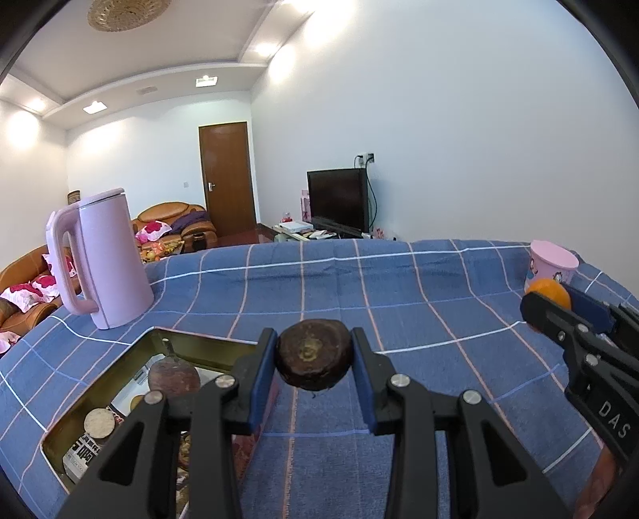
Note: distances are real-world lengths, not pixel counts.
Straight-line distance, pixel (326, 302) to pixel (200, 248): 301.4cm.
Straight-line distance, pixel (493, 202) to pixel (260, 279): 110.5cm.
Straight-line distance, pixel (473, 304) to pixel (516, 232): 88.1cm.
